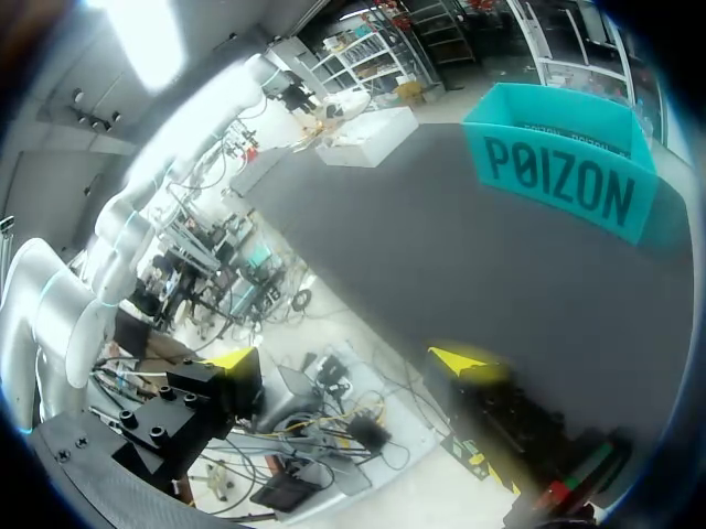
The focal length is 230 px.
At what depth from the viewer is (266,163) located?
2.168 meters

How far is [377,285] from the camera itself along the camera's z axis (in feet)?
1.528

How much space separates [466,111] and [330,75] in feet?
12.341

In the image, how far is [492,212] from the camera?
39.2 centimetres

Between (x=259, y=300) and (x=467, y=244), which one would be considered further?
(x=259, y=300)

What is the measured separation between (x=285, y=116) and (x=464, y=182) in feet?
16.381

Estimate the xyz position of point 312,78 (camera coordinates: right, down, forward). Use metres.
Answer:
(-0.758, -4.283, 3.980)

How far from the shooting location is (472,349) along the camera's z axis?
0.958 feet

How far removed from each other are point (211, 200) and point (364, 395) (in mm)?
4543

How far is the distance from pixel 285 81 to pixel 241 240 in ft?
10.197

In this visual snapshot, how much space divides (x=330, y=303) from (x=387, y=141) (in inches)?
45.94

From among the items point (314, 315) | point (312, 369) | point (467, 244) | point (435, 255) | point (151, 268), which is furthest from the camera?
point (151, 268)

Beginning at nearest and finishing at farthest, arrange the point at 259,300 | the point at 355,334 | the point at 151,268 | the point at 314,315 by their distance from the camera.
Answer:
1. the point at 355,334
2. the point at 314,315
3. the point at 259,300
4. the point at 151,268

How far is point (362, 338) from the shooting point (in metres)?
1.302

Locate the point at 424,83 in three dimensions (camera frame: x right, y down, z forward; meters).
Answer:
(1.231, -2.903, 2.669)

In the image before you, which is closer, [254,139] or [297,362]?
[297,362]

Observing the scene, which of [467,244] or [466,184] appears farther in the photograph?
[466,184]

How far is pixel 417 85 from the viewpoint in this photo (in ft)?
8.540

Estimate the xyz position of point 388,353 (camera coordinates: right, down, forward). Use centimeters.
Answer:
(22.4, 45.2, 115.0)

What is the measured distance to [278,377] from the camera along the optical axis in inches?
41.31

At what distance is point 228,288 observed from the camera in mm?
2010

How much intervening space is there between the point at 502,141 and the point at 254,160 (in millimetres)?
3617

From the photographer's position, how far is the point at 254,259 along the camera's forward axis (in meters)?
2.456
